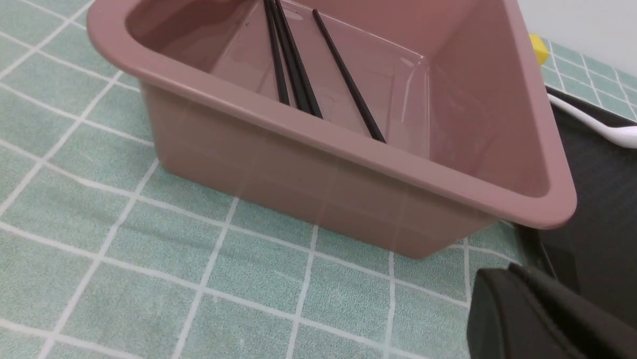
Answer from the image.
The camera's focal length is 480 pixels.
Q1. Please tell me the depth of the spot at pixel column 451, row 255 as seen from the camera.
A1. 292 mm

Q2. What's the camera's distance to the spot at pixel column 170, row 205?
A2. 249 mm

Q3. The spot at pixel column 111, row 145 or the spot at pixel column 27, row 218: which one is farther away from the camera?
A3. the spot at pixel column 111, row 145

